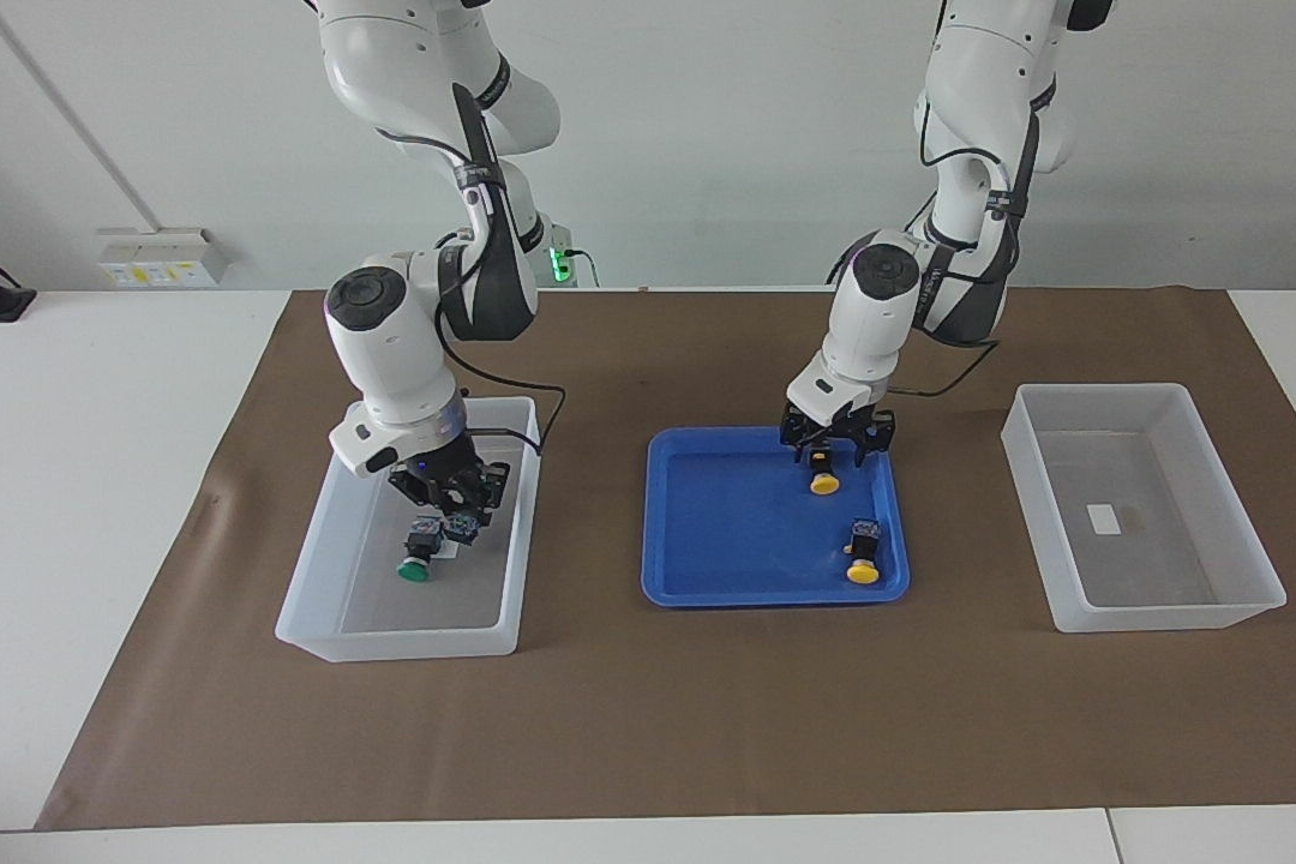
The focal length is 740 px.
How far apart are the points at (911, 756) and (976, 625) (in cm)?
18.2
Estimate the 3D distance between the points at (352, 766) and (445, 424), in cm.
39.4
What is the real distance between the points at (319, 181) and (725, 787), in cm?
169.8
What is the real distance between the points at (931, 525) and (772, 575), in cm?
23.0
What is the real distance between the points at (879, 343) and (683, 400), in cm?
40.3
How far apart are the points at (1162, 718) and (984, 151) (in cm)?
67.5
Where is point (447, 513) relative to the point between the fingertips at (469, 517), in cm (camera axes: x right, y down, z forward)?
-1.8, -0.9, -2.5
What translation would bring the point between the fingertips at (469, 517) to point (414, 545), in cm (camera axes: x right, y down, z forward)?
-7.3, 3.6, 0.9
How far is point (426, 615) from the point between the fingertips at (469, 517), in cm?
12.6
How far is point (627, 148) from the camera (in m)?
1.728
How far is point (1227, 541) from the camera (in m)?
0.932
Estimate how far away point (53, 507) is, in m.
0.970
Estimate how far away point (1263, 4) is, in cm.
151.9
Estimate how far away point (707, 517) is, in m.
0.989
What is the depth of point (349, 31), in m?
0.690
